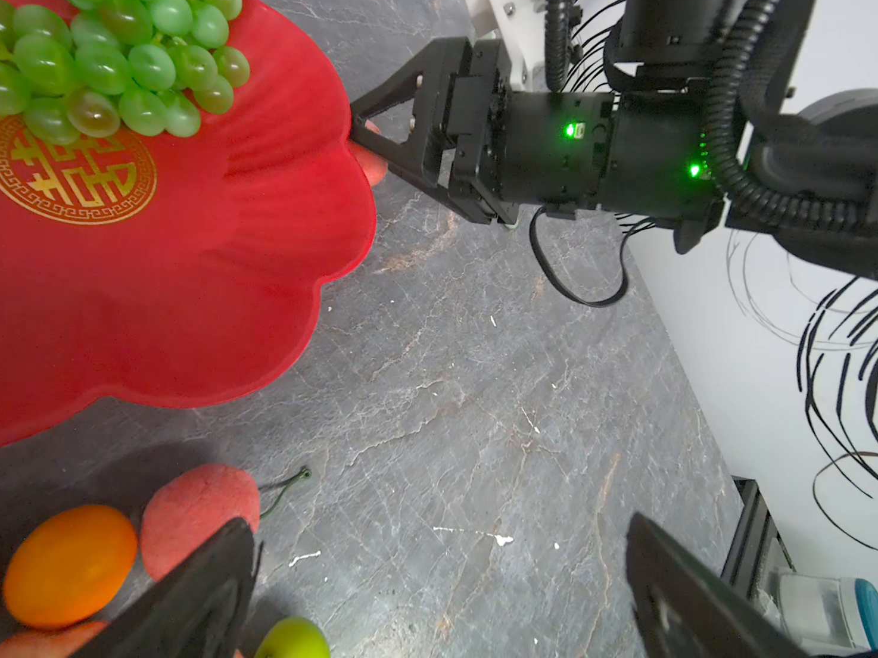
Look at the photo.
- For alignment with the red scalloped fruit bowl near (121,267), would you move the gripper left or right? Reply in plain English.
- Left!
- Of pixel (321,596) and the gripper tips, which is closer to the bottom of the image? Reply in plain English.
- Pixel (321,596) is nearer the bottom of the image than the gripper tips.
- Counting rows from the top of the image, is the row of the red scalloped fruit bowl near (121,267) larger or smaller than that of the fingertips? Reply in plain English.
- The row number is smaller for the red scalloped fruit bowl near (121,267).
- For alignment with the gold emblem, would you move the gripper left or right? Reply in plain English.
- Left!
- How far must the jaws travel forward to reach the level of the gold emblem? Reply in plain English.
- About 0.128 m, forward only.
